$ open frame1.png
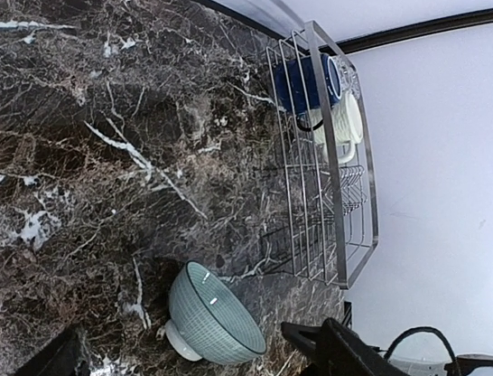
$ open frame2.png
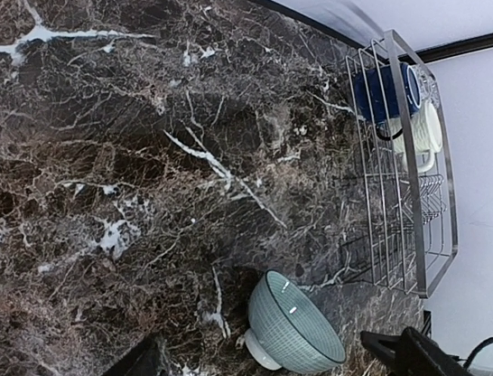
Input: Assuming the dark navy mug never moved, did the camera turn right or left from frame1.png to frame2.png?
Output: Left.
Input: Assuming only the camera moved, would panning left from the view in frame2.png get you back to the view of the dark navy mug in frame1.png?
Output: No.
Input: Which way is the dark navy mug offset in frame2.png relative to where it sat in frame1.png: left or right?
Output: Right.
